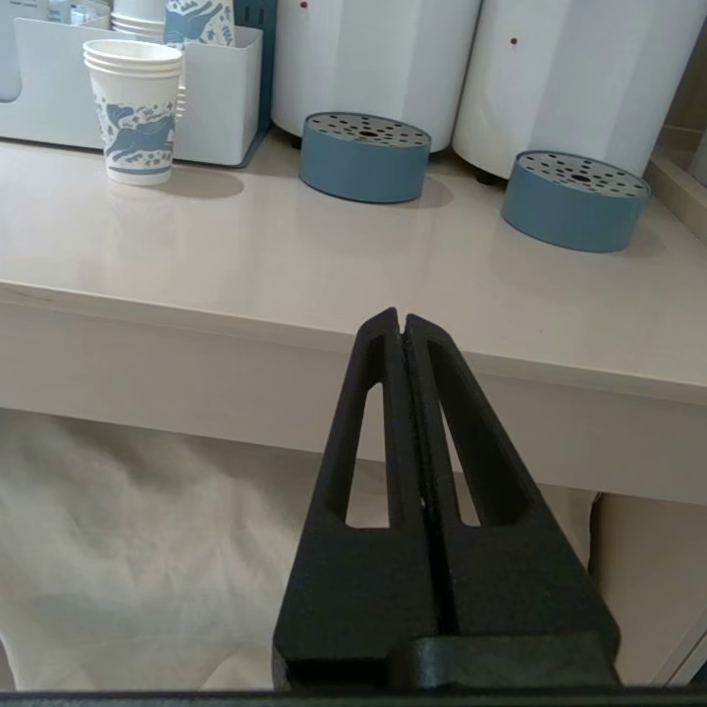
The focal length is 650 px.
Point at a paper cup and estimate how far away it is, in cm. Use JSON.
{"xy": [134, 91], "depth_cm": 48.2}
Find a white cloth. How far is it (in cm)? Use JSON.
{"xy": [125, 526], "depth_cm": 65.7}
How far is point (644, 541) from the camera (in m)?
0.620
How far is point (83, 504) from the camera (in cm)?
66.1
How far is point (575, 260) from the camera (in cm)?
52.1
